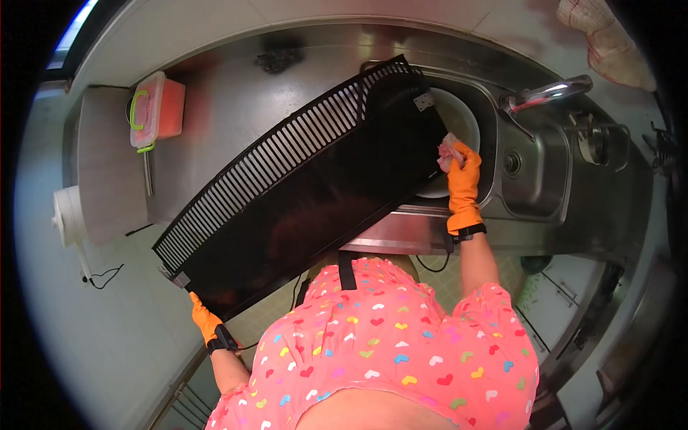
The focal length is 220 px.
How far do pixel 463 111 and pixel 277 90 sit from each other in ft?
1.65

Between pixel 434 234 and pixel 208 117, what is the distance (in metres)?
0.74

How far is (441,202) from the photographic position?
0.53 metres

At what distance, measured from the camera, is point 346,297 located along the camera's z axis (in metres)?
0.33

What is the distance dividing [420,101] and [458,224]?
29.6 centimetres

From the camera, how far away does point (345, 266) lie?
1.668 ft

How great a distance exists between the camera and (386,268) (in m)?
0.52

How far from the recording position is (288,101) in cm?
47.2

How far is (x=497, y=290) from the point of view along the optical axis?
0.892ft

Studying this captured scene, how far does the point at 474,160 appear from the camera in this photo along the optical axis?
407 mm

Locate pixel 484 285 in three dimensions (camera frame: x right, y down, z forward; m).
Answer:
(0.226, 0.122, 0.305)

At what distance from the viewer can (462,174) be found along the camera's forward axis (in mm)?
423

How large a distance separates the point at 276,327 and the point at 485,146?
645 mm

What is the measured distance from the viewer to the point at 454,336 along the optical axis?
0.20m

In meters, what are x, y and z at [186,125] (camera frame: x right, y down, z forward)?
(-0.510, -0.275, 0.509)

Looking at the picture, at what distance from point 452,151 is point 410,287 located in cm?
31.8

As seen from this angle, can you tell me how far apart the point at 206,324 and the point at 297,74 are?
0.68 metres

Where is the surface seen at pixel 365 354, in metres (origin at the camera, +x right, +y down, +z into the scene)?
(0.017, 0.150, 0.199)
